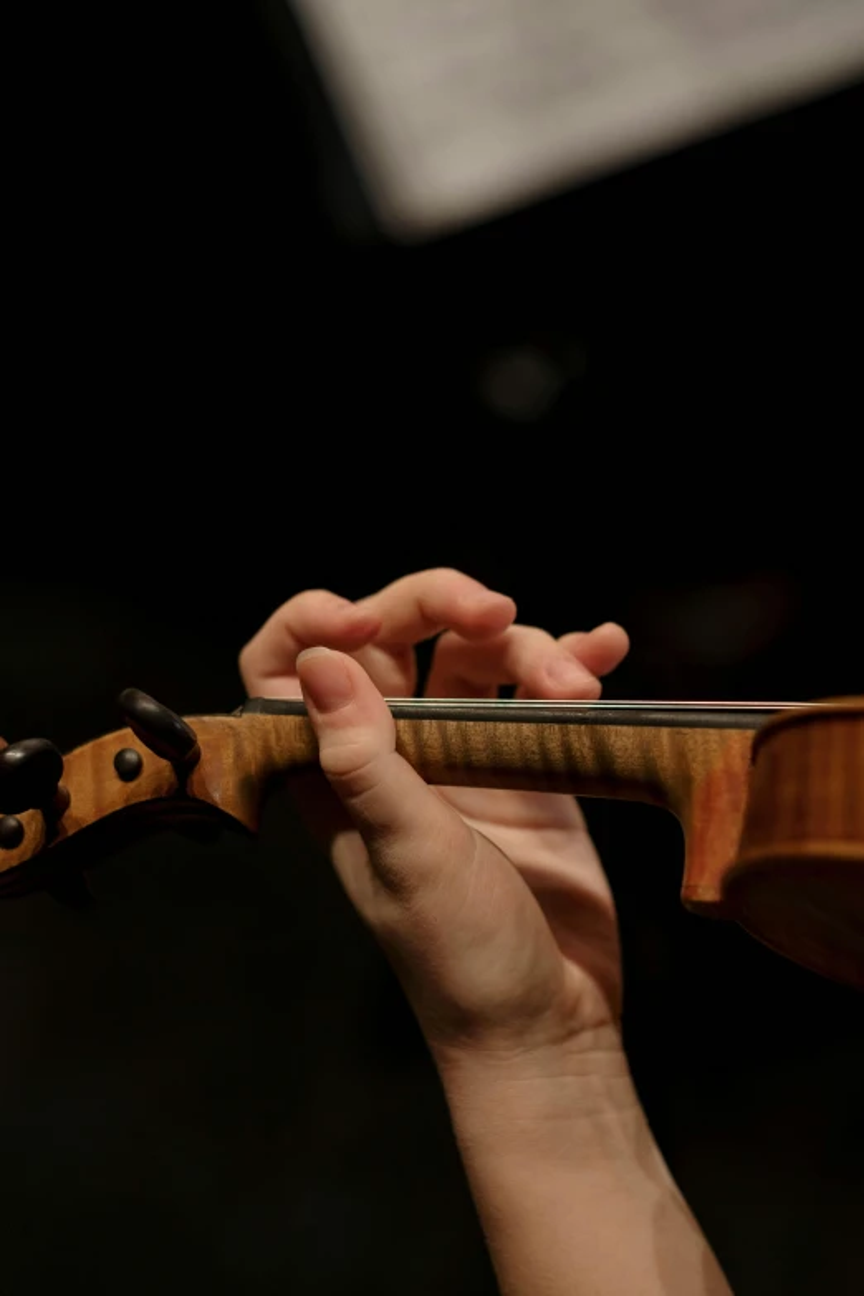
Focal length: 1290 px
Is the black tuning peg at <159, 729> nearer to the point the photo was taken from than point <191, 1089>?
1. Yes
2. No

1.

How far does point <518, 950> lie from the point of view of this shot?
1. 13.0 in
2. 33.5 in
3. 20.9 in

1.

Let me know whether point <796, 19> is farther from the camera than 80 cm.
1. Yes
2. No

2.

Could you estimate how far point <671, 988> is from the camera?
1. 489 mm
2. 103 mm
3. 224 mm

1.

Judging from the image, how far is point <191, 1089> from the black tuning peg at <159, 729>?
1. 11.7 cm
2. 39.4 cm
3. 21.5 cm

3.

